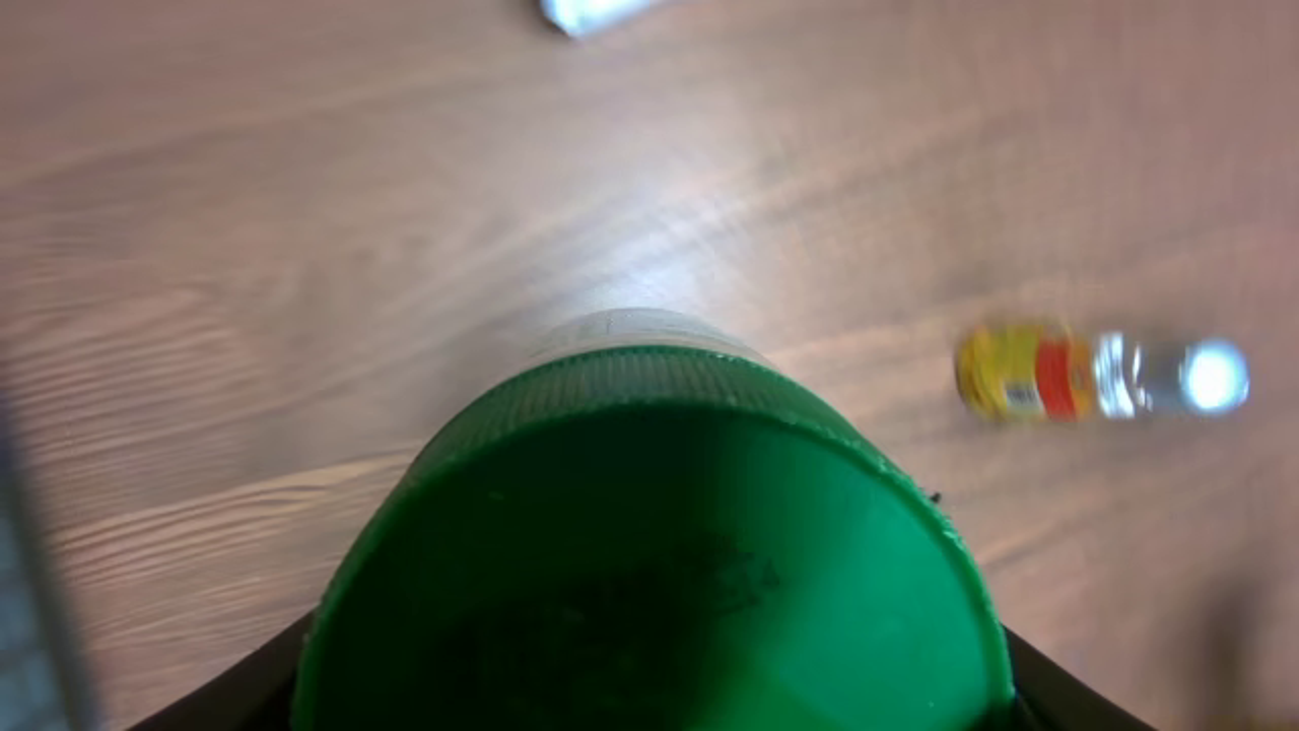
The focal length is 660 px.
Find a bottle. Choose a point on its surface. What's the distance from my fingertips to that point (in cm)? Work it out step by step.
Where the fingertips would meet: at (644, 600), depth ≈ 9.5 cm
Bottle: at (1040, 374), depth ≈ 36.6 cm
Forward = object depth - fingertip depth = 36.6 - 9.5 = 27.1 cm
Right of the fingertips ≈ 21.8 cm
Down from the fingertips ≈ -3.0 cm
Total distance = √(forward² + right² + down²) = √(27.1² + 21.8² + (-3.0)²) = 34.9 cm
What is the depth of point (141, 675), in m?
0.39
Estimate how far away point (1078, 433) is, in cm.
46.0
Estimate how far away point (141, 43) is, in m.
0.39
